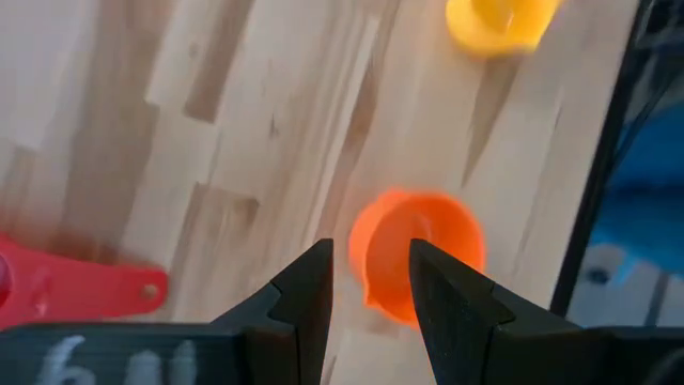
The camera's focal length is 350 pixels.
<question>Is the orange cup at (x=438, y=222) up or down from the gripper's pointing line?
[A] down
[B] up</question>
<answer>A</answer>
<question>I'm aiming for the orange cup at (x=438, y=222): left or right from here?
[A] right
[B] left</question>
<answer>A</answer>
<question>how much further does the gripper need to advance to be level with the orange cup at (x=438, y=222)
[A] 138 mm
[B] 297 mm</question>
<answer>A</answer>
